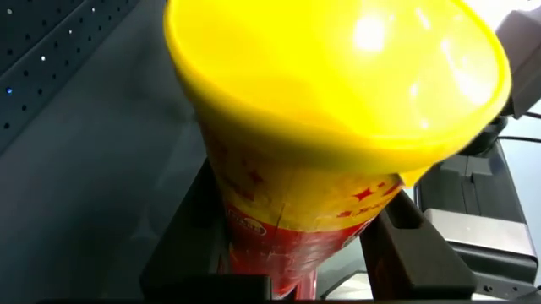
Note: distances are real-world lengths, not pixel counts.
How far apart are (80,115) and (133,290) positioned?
194mm

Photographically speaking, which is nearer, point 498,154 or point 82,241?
point 82,241

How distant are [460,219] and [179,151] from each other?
1.269 feet

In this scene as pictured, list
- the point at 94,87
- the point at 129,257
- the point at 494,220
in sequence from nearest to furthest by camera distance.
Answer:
the point at 129,257 < the point at 94,87 < the point at 494,220

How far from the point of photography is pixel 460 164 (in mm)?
429

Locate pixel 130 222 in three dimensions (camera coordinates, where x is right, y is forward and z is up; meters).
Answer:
(-0.115, 0.229, -0.054)

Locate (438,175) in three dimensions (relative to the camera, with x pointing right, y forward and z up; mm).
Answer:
(265, 429, -27)

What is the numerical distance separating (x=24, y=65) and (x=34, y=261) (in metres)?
0.192

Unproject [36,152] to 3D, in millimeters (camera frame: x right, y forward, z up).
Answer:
(-220, 260, 5)

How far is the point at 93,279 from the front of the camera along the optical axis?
0.205 meters

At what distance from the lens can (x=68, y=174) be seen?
25.0 cm

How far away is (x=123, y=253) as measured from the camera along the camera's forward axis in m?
0.216

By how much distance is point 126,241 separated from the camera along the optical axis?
22.1 cm

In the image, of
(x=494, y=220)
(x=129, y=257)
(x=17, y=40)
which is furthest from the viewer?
(x=494, y=220)

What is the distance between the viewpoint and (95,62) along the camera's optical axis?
13.43 inches

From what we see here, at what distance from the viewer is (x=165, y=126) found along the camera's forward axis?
284mm

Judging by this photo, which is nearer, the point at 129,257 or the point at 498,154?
the point at 129,257

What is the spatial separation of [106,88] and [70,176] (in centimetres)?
11.8

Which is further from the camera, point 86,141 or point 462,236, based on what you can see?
point 462,236

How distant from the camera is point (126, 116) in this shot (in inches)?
11.41

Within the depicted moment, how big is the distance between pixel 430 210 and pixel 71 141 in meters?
0.455

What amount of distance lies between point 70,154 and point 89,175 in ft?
0.111

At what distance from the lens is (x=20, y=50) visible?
0.877 feet
